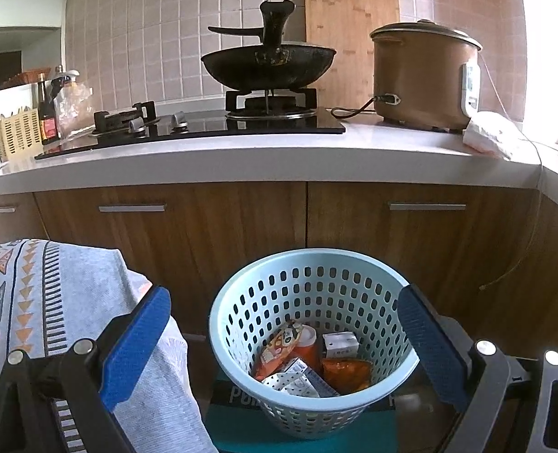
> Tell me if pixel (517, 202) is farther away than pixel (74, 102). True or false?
False.
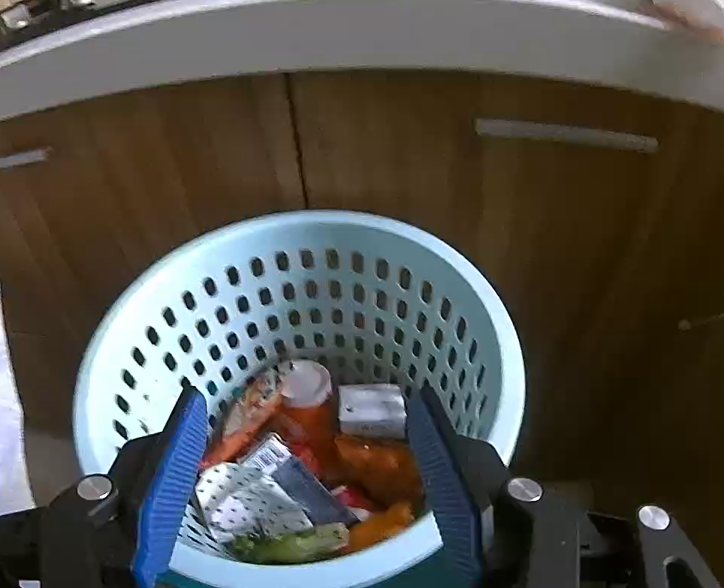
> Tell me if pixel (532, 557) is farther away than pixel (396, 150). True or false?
False.
